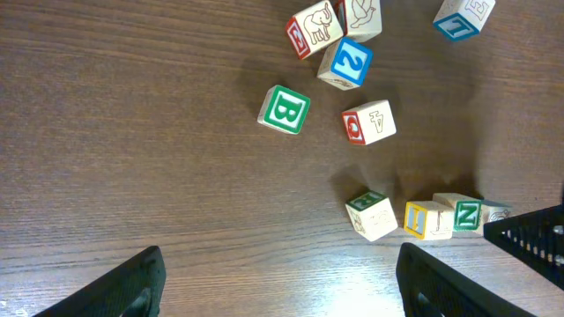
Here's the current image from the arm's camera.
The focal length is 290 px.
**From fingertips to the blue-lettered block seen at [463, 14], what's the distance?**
27 centimetres in a straight line.

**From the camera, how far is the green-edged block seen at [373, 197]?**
About 26 centimetres.

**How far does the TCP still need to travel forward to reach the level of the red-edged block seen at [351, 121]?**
16 centimetres forward.

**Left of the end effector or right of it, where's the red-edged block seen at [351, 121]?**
The answer is right.

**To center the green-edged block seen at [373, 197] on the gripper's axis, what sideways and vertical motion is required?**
The sideways and vertical offset from the gripper's axis to the green-edged block seen at [373, 197] is 8 centimetres right and 7 centimetres down.

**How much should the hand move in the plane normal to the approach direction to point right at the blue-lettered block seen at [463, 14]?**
Move the gripper 16 centimetres right and 8 centimetres up.

